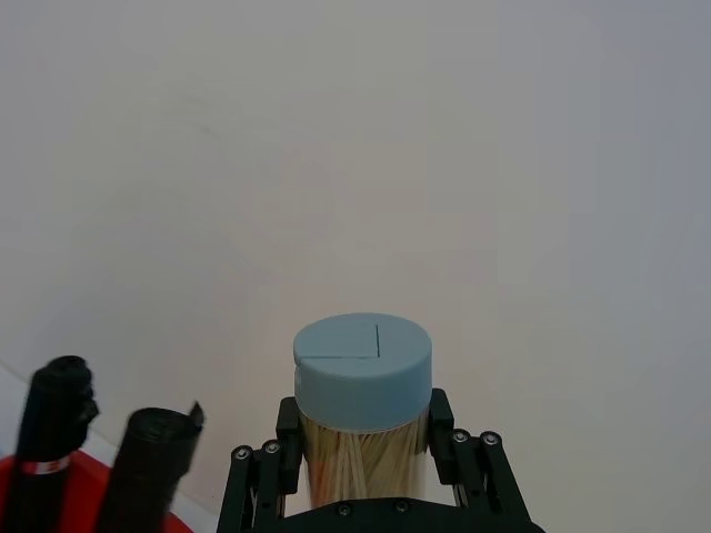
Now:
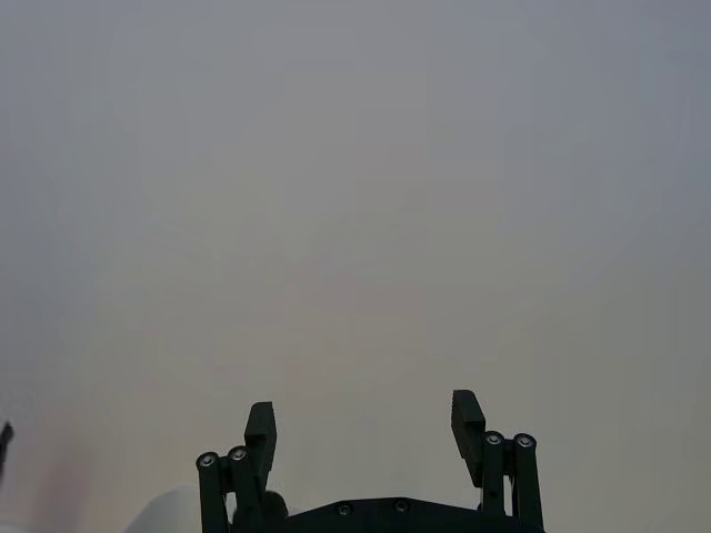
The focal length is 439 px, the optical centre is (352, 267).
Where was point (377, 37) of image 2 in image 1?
[677, 32]
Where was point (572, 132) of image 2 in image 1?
out of view
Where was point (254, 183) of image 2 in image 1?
[478, 194]
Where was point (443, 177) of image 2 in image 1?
out of view
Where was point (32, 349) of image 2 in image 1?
[210, 324]
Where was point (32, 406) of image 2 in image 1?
[201, 379]
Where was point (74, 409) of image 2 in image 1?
[239, 392]
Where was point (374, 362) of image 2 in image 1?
[585, 427]
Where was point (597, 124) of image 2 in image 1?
out of view
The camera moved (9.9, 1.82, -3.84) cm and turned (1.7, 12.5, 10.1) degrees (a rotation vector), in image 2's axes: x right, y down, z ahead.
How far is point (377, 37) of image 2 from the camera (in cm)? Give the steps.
In image 1: (677, 32)
Lens distortion: small
Without the rotation = (677, 32) rotated by (-1.7, -12.5, -10.1) degrees = (507, 35)
Shift in x = 507 − 377 = 130 px
Pixels from centre = 507 − 352 = 155 px
Depth = (focal length × move right − pixels from centre × move ahead) / shift = (439 × 9.9 − 155 × (-3.84)) / 130 = (4346.1 − (-595.2)) / 130 = 4941.3 / 130 = 38.0 cm
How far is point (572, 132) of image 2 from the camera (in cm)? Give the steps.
In image 1: out of view, so can't triangulate
Estimated depth ≈ 35.7 cm
